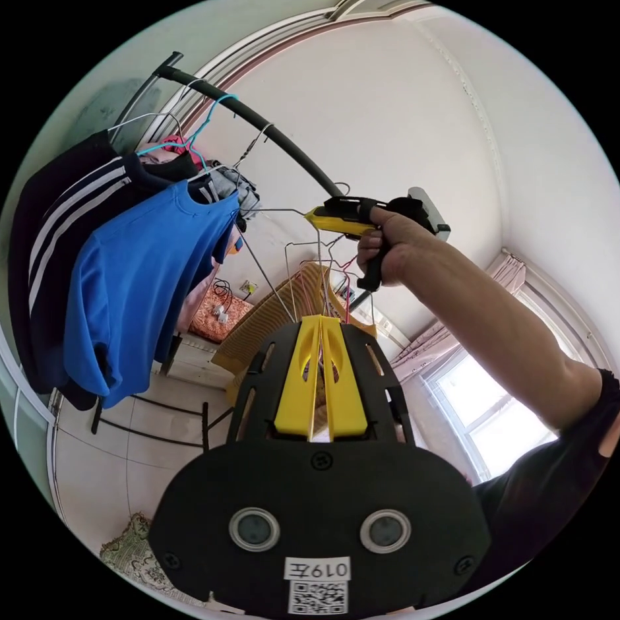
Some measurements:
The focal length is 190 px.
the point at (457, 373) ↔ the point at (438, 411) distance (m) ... 0.75
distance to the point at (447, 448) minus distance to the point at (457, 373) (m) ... -0.63
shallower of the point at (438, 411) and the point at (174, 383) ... point at (174, 383)
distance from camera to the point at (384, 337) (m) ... 2.46
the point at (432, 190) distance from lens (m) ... 1.49
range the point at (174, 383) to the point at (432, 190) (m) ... 3.19
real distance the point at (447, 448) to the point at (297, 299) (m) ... 3.13
